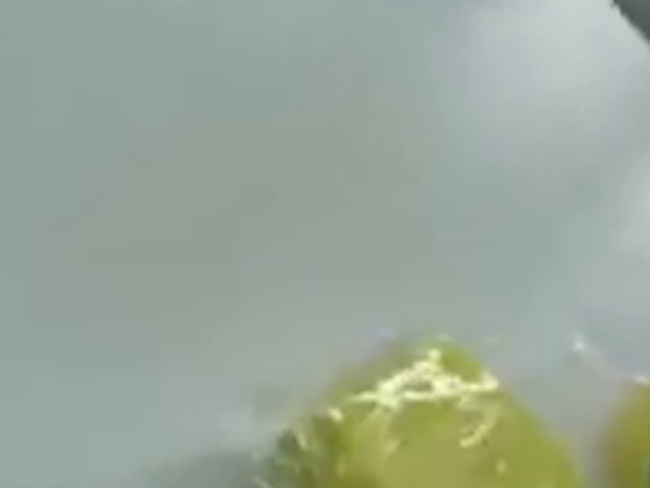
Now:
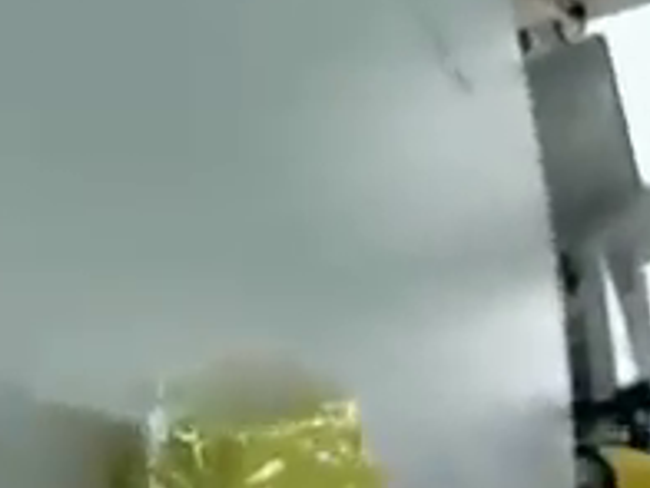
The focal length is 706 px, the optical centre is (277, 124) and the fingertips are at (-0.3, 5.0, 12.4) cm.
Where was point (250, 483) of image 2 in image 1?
[360, 443]
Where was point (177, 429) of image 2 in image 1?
[281, 428]
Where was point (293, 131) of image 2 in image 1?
[325, 145]
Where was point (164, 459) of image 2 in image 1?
[269, 456]
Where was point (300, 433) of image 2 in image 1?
[400, 382]
